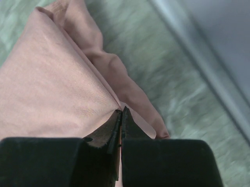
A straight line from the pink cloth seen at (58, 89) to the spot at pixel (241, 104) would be 0.200 m long.
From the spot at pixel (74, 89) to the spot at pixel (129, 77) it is 0.058 m.
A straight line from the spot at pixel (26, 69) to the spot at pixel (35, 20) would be 0.050 m long.
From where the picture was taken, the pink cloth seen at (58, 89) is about 0.153 m away.
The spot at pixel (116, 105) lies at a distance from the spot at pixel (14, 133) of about 0.153 m.
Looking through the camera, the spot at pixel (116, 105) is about 0.142 m away.
